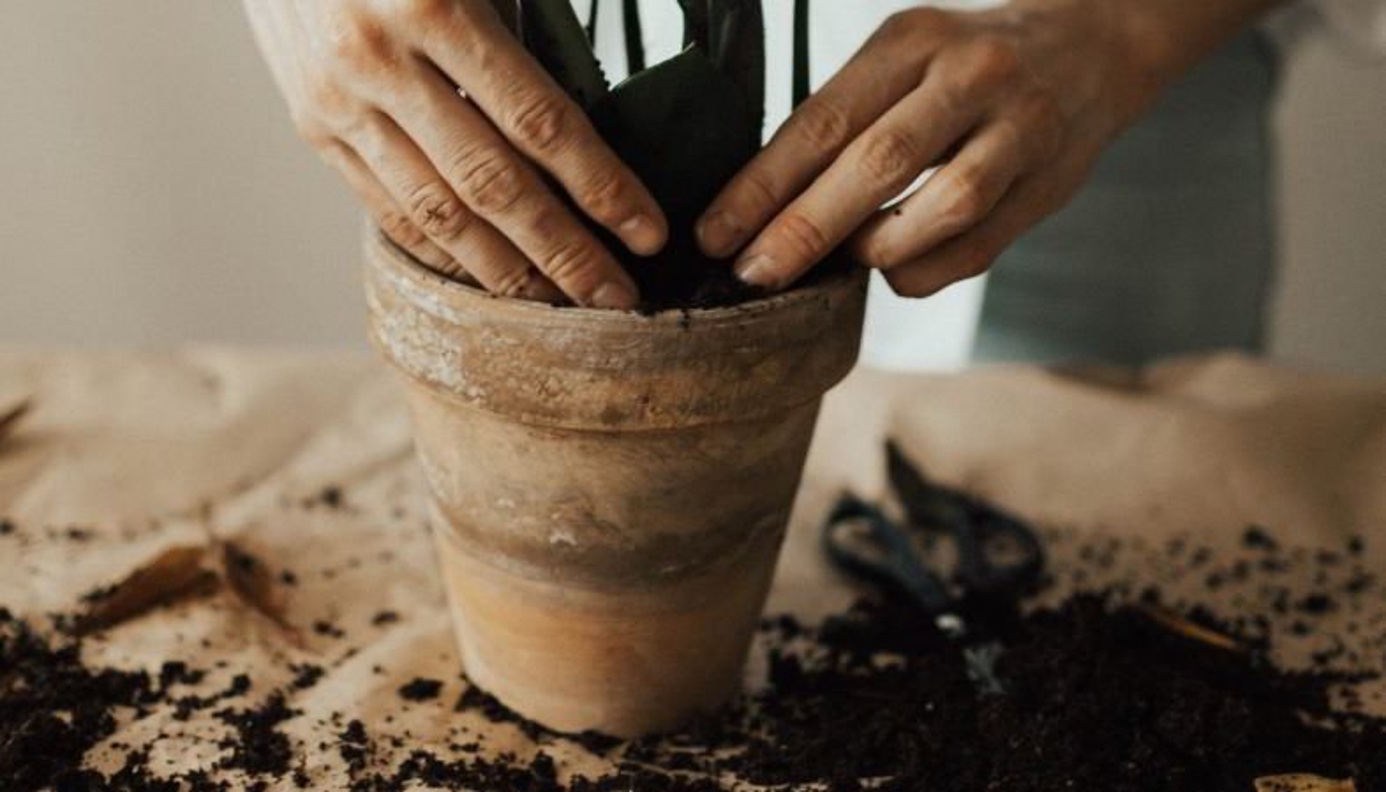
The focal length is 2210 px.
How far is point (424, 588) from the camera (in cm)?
86.0
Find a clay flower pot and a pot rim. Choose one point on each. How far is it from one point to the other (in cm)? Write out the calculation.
Clay flower pot: pixel (609, 480), depth ~ 71.3 cm
Pot rim: pixel (607, 313), depth ~ 68.1 cm
Offset in the image plane ~ 5.3 cm
Depth offset = 71.3 - 68.1 = 3.2 cm
Distance = sqrt(offset in the image plane**2 + depth offset**2) = sqrt(5.3**2 + 3.2**2) = 6.2 cm
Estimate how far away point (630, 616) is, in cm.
75.1
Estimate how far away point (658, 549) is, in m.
0.73
